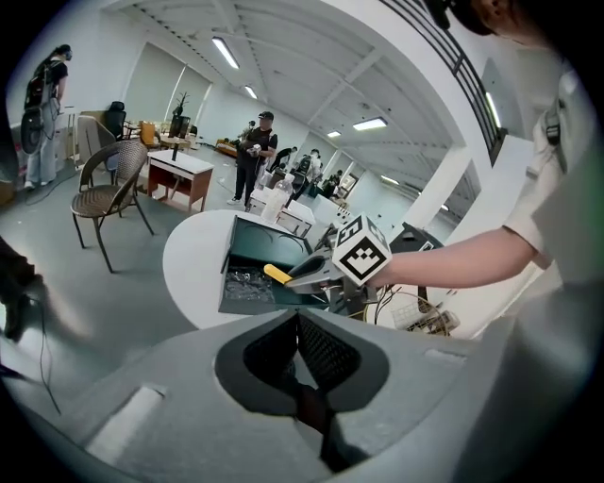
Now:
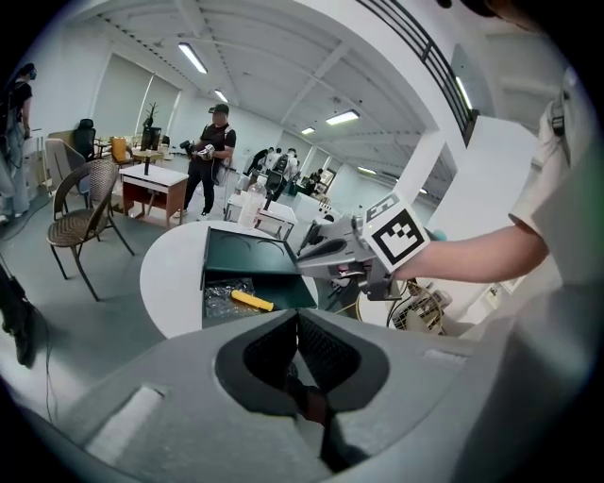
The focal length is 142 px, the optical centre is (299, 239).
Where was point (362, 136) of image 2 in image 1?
[388, 144]
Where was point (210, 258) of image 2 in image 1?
[235, 245]
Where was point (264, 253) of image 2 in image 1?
[285, 247]
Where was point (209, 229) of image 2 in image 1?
[236, 218]
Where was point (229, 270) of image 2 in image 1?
[252, 258]
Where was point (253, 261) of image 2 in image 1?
[274, 253]
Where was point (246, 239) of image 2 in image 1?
[269, 231]
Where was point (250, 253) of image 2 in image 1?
[272, 245]
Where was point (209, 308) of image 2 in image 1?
[228, 291]
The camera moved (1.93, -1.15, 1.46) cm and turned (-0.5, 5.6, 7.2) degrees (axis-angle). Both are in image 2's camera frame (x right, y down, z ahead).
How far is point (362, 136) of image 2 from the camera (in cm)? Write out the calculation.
Same point in image 1: (388, 144)
Lens distortion: too large to triangulate
Depth ≈ 321.6 cm
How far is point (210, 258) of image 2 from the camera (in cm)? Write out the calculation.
Same point in image 1: (235, 245)
Lens distortion: too large to triangulate
Depth ≈ 26.8 cm
